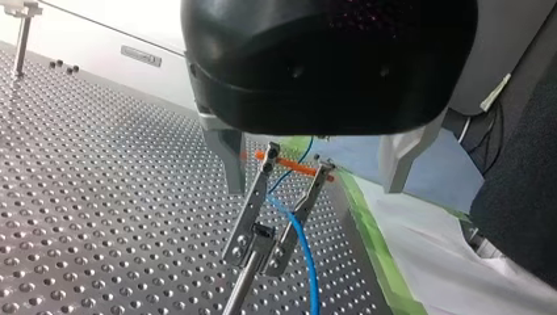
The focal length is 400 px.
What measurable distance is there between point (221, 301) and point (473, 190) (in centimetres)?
92.0

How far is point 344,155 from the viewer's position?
3.045ft

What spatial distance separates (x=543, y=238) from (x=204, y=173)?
606 millimetres

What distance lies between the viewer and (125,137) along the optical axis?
55.6 cm

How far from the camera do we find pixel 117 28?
45.58 inches

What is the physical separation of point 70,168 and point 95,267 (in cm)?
16.2

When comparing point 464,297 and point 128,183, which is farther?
point 464,297

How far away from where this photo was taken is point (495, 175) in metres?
0.876

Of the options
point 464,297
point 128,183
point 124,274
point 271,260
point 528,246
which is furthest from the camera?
point 528,246

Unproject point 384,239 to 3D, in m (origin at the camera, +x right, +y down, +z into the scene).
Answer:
(0.147, 0.102, 0.582)

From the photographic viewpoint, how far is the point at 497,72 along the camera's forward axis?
47.72 inches

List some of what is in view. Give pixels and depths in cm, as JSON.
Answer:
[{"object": "forked clip", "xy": [250, 213], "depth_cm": 18.7}]

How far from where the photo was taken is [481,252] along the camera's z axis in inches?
32.31

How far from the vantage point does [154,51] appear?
1.214m

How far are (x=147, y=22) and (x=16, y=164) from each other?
90.1 centimetres

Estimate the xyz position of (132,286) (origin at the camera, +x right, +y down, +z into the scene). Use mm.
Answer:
(-114, 89, 304)

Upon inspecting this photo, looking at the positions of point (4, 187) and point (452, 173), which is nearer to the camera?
point (4, 187)

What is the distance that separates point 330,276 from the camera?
428 millimetres
